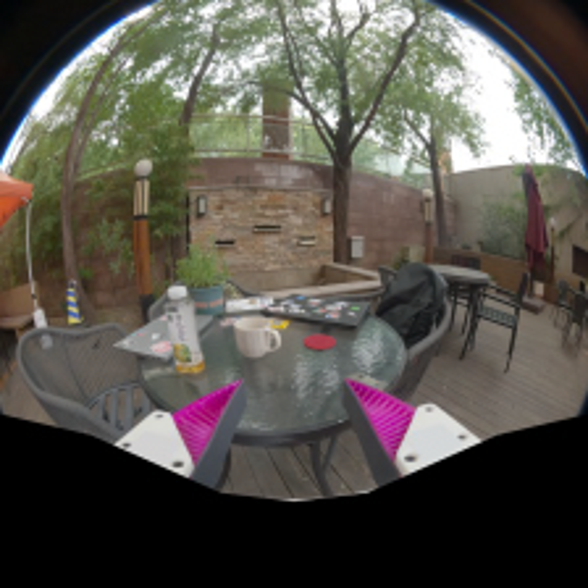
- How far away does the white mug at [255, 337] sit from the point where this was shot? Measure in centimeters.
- 52.8 cm
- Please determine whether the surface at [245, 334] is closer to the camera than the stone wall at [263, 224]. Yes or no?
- Yes
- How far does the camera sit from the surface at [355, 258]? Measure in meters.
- 4.304 m
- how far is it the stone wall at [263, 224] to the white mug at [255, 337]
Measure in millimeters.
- 3183 mm
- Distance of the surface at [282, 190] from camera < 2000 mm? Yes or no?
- No
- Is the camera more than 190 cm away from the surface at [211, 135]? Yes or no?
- Yes
